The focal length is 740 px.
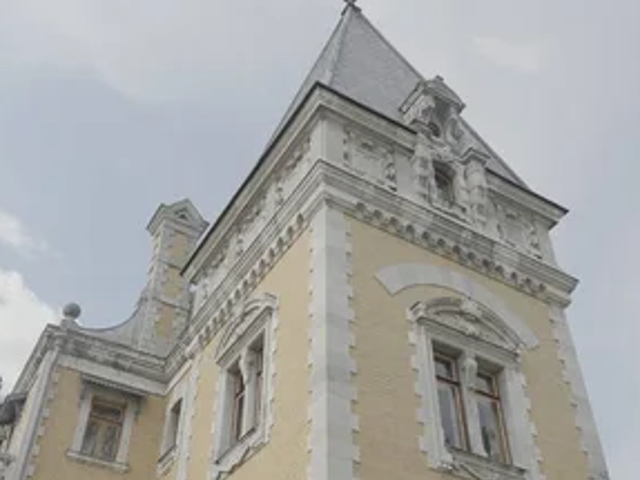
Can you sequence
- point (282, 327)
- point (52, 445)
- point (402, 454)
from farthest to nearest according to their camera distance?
point (52, 445)
point (282, 327)
point (402, 454)

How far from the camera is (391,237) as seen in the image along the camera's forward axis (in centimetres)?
1417

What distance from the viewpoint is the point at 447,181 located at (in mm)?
16649

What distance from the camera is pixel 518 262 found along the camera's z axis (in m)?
15.9

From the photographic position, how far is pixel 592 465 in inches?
533

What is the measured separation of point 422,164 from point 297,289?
4320mm

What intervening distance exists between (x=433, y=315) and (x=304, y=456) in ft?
13.0

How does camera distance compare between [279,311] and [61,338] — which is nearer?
[279,311]

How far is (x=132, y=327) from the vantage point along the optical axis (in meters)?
20.1

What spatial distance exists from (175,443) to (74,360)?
10.7 ft

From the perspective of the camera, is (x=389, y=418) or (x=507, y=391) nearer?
(x=389, y=418)

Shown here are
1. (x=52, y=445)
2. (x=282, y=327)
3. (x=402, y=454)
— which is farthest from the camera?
(x=52, y=445)

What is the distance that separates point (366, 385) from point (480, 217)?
5.91m

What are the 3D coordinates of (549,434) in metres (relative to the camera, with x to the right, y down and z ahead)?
(4.18, 3.54, 13.43)

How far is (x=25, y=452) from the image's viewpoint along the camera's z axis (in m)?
16.0

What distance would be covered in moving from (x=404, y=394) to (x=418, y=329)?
1.54 m

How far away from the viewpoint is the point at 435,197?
15484mm

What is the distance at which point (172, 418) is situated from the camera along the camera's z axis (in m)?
18.1

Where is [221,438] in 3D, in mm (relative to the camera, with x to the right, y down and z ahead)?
(-1871, 3791, 13887)

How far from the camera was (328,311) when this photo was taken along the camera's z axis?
1198 centimetres

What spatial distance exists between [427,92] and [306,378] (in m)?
8.27

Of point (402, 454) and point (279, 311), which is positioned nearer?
point (402, 454)

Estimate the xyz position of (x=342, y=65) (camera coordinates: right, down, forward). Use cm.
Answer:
(53, -418, 1820)
